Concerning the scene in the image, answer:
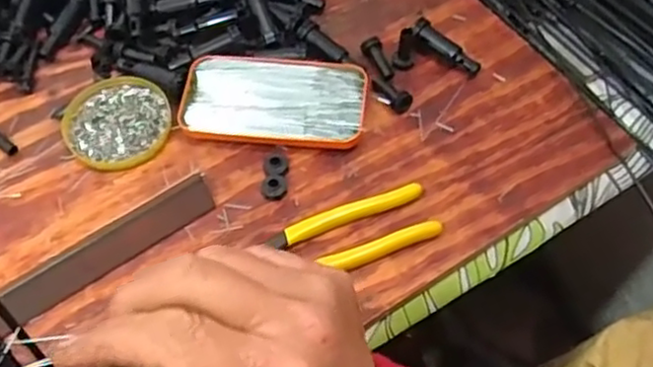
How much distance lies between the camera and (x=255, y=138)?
1.738 ft

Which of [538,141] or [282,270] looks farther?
[538,141]

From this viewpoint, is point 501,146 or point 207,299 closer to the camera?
point 207,299

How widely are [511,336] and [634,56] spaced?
28.34 inches

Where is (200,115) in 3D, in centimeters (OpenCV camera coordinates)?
(-10.1, -5.4, 53.7)

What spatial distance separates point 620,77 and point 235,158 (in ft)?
1.100

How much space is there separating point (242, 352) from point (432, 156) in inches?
12.81

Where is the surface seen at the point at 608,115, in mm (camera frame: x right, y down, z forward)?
(230, -55, 548)

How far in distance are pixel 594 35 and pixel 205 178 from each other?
35.9 cm

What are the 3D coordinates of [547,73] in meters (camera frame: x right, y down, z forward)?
(0.186, -0.093, 0.564)

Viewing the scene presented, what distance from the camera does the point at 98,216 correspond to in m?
0.503

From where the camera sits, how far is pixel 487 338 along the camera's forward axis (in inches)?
46.33

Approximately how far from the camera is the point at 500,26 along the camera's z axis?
59.6 centimetres

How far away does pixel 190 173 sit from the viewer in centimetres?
51.9

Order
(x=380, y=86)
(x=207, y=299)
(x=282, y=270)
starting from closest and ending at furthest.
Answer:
(x=207, y=299), (x=282, y=270), (x=380, y=86)

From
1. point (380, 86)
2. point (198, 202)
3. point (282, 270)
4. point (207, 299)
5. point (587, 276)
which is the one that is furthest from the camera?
point (587, 276)

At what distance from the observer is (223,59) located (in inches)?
22.04

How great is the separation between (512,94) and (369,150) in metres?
0.133

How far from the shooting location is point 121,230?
48.2 cm

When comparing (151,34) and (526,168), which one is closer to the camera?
(526,168)

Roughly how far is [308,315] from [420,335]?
38.99 inches

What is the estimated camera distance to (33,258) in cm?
48.9

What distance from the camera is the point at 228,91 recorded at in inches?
21.64
